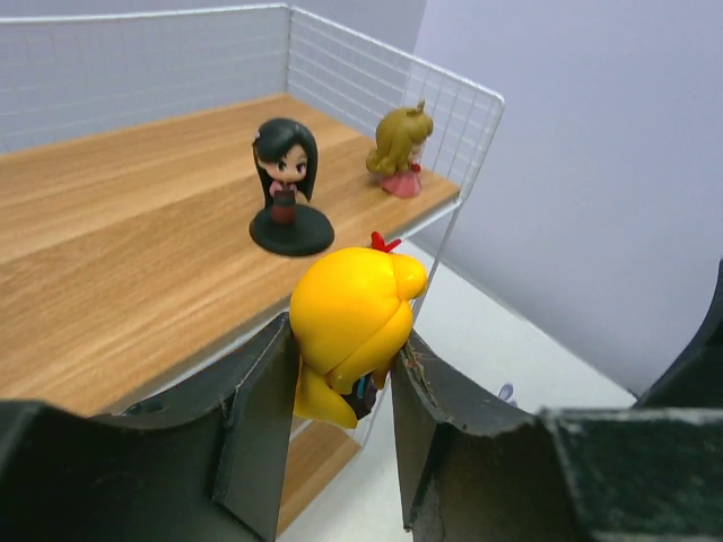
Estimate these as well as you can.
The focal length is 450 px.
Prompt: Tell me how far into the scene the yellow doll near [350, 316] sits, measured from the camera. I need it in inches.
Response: Roughly 4.6in.

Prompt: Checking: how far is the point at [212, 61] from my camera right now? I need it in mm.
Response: It's 327mm away.

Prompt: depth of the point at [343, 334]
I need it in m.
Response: Depth: 0.119m.

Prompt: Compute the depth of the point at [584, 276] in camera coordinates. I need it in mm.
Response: The camera is 788mm from the point at [584, 276].

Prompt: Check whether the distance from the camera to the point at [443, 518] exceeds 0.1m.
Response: Nope

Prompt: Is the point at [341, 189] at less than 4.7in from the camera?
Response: Nope

